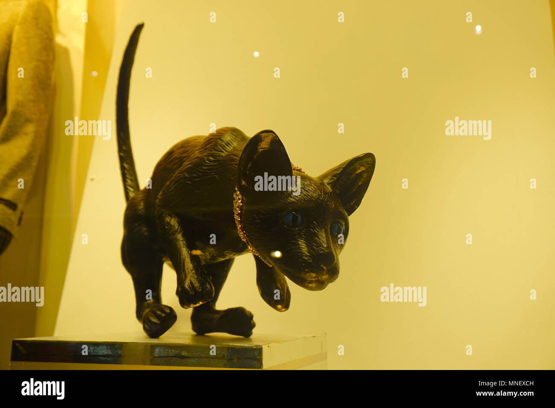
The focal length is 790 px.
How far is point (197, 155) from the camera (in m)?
1.178
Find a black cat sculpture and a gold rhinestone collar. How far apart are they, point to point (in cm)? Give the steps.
Black cat sculpture: pixel (229, 219), depth ≈ 114.0 cm
Gold rhinestone collar: pixel (238, 217), depth ≈ 110.7 cm
Offset across the image ≈ 1.5 cm
Depth offset = 114.0 - 110.7 = 3.3 cm
Straight-line distance = √(offset across the image² + depth offset²) = √(1.5² + 3.3²) = 3.6 cm
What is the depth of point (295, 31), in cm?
156.1
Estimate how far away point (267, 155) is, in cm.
106.0
